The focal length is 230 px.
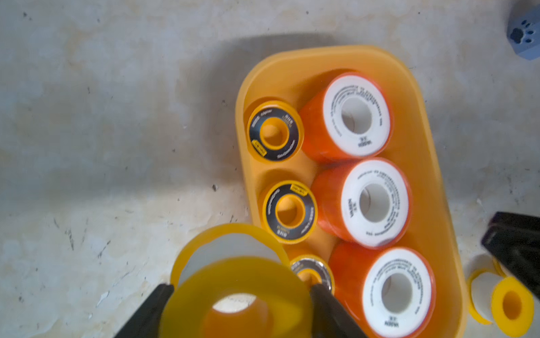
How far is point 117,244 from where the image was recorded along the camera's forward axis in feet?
0.616

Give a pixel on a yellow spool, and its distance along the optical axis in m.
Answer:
(235, 274), 0.073 m

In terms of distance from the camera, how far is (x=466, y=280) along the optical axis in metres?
0.286

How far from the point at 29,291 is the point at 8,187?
8.3 cm

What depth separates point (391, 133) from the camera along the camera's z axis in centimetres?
21.1

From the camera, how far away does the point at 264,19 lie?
0.810 ft

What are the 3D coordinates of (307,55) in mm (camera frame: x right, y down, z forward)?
(29, -85, 185)

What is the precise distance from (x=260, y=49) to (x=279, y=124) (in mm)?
85

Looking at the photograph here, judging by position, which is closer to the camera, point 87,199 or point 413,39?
point 87,199

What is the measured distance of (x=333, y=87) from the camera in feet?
0.656

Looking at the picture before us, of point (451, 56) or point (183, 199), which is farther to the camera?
point (451, 56)

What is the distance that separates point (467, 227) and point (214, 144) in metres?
0.308

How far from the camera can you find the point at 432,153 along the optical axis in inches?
7.97

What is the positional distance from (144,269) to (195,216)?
60 mm

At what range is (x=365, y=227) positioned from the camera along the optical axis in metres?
0.195

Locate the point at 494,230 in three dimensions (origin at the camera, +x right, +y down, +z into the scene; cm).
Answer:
(13.6, 3.5, 15.5)

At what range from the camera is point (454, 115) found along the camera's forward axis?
30.6cm
